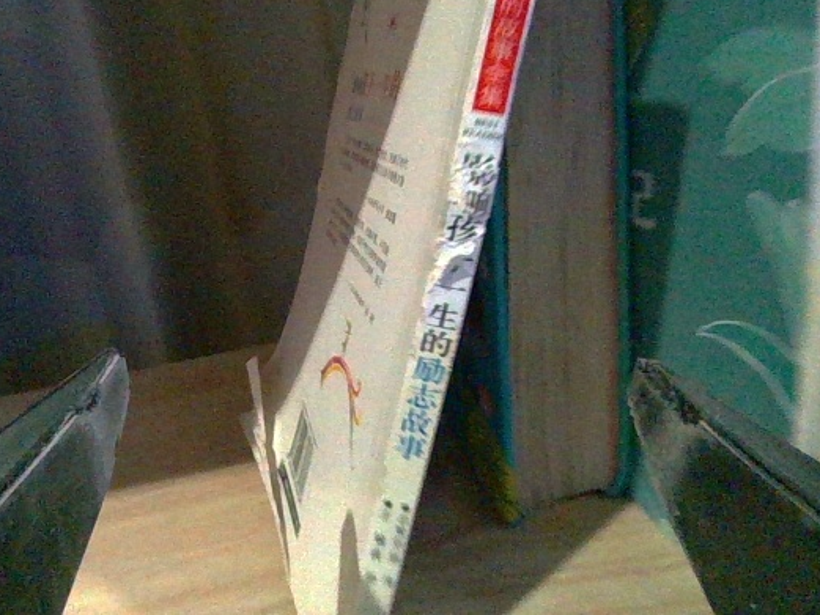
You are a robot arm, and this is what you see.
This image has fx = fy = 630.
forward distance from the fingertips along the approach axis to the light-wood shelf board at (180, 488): 4.7 inches
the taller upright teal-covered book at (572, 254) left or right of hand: right
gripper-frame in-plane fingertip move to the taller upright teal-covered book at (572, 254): right: 2.9 inches, down: 1.4 inches
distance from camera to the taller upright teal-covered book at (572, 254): 8.1 inches
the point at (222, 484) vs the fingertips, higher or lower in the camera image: lower
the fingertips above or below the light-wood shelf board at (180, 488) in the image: above
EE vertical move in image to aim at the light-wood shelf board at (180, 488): down
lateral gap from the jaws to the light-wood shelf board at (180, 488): left: 2.9 inches
